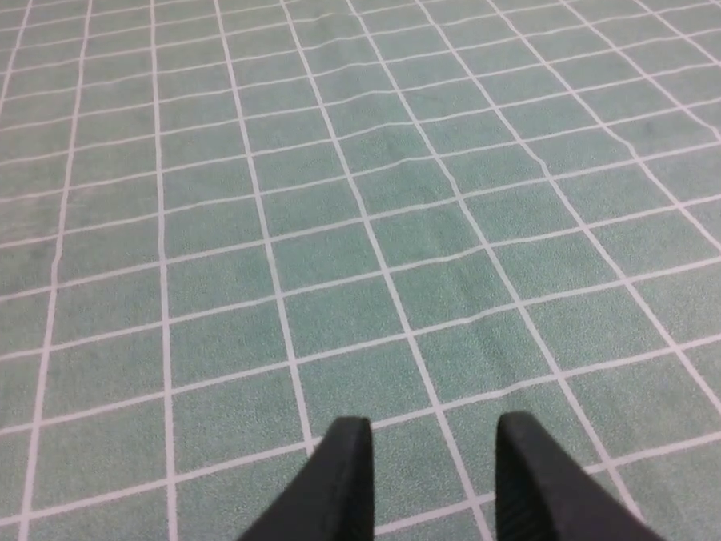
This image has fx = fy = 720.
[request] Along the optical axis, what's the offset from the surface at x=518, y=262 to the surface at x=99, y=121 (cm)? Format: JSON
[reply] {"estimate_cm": 13.1}
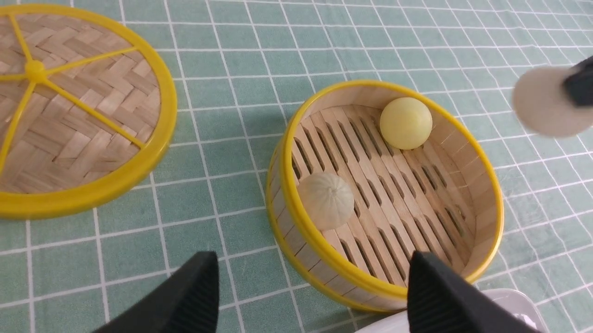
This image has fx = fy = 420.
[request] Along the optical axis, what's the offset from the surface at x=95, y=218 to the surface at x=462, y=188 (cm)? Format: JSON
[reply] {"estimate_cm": 10.3}
